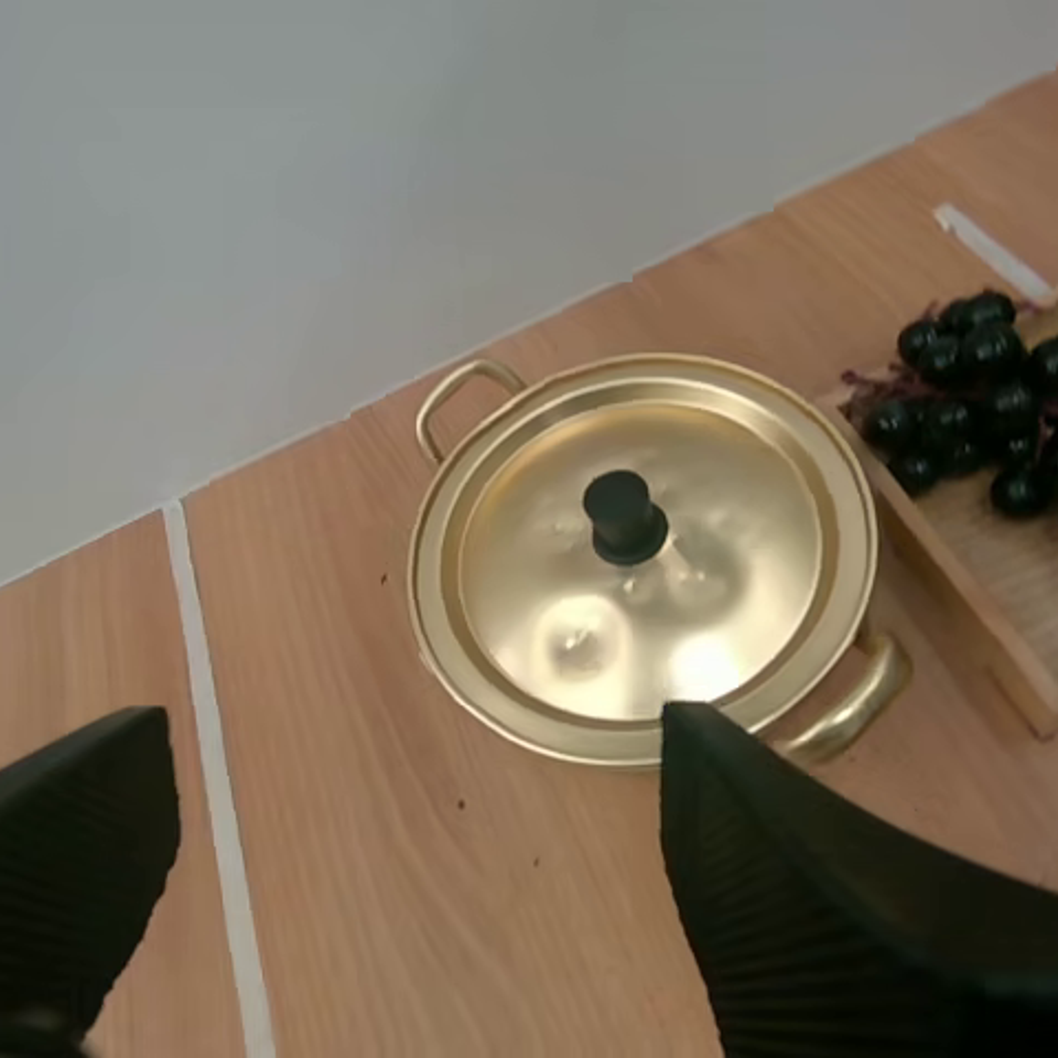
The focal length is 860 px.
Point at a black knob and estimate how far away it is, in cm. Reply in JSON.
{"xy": [631, 523], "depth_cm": 29.3}
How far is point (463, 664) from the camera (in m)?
0.310
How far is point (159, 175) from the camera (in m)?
0.357
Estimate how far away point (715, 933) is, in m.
0.091
